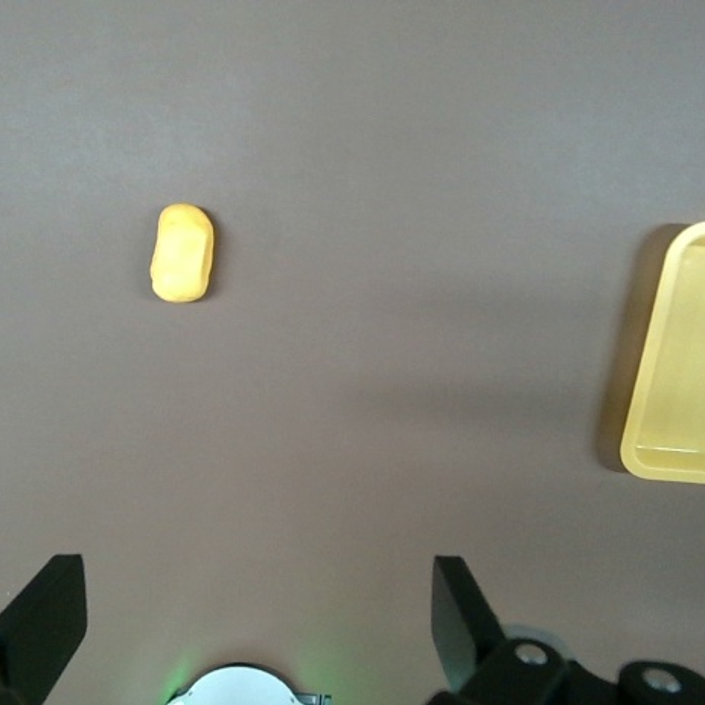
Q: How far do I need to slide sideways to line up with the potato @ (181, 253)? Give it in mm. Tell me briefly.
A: Close to 96mm left.
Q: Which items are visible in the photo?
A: A rounded oblong lump, a tray and gripper parts
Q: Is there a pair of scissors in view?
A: No, there is no pair of scissors in view.
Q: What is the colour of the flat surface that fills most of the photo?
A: Grey
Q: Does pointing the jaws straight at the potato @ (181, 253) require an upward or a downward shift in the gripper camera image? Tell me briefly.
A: Up.
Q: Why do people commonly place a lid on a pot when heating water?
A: A lid traps heat and steam, so the water heats more quickly.
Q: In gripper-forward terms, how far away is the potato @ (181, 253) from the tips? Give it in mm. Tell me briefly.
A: I'd say 392mm.
